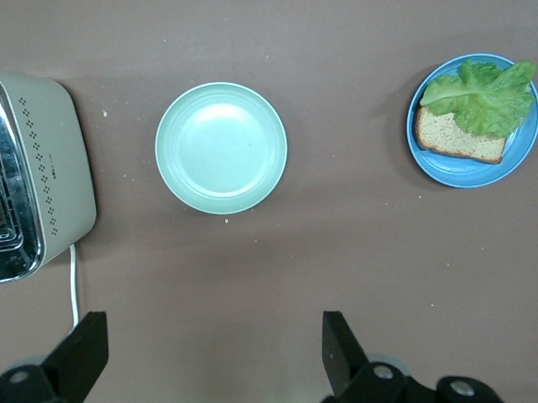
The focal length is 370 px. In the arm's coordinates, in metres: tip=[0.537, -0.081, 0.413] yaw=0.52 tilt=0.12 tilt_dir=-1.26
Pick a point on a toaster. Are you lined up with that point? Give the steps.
Toaster: pixel (8, 134)
Going straight down, the gripper lands at: (239, 168)
Error right in the image ≈ -0.242 m
Error up in the image ≈ 0.068 m
Image right, in the arm's axes = (cos(yaw), sin(yaw)) = (cos(0.52), sin(0.52)) = (0.868, 0.497)
Image up, in the arm's axes = (-sin(yaw), cos(yaw)) = (-0.497, 0.868)
Move = error right * image right + error up * image up = -0.242 * (0.868, 0.497) + 0.068 * (-0.497, 0.868) = (-0.244, -0.061) m
New position = tip + move = (0.537, -0.081) + (-0.244, -0.061) = (0.293, -0.142) m
Distance to move = sqrt((-0.244)^2 + (-0.061)^2) = 0.252 m
Lined up (within 0.02 m)? 0.252 >= 0.02, so no
